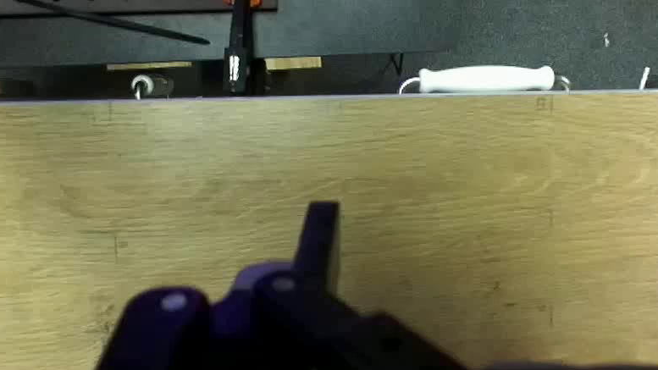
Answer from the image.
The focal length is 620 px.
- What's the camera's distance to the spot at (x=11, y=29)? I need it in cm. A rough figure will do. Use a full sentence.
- Relative to the camera, the spot at (x=11, y=29) sits at a depth of 50 centimetres.
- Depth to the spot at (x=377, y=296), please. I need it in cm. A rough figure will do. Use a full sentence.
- Relative to the camera, the spot at (x=377, y=296) sits at a depth of 38 centimetres.
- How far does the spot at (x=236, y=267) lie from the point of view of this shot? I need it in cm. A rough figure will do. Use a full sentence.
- The z-distance from the camera to the spot at (x=236, y=267) is 38 centimetres.
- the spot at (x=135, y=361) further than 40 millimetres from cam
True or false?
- true
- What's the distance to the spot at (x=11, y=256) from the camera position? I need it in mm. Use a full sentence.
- Measured from the camera, the spot at (x=11, y=256) is 366 millimetres away.
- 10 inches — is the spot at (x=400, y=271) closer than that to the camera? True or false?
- false
